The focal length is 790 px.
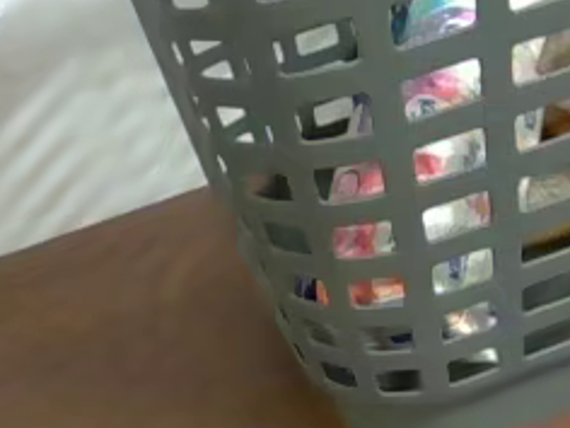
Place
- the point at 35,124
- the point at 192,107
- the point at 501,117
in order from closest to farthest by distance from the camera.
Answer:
the point at 501,117
the point at 192,107
the point at 35,124

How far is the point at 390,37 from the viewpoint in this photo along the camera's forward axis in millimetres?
222

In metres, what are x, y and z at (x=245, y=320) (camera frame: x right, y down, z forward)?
(-0.024, 0.062, 0.454)

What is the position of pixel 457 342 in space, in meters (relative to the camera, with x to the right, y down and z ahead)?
(0.063, 0.047, 0.290)

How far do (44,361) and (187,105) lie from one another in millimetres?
244

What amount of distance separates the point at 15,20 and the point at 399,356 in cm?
39.7

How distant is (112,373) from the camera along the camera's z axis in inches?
17.23

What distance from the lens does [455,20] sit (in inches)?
9.07

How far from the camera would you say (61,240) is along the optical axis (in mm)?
611

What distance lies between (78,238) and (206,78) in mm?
387

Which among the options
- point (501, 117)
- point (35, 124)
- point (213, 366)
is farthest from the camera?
point (35, 124)

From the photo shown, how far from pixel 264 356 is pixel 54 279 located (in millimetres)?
211

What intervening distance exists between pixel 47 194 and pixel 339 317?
1.260 ft

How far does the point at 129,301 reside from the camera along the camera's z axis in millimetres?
506

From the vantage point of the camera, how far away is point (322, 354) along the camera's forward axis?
311 millimetres

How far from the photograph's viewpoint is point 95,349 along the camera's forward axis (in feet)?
1.525

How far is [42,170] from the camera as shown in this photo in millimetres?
598

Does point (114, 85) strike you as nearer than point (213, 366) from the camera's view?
No

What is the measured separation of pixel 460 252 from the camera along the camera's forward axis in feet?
0.876

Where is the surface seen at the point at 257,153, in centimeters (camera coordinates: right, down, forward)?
(-0.9, -1.9, 25.6)

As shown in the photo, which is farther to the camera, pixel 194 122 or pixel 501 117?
pixel 194 122

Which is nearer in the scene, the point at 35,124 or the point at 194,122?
the point at 194,122
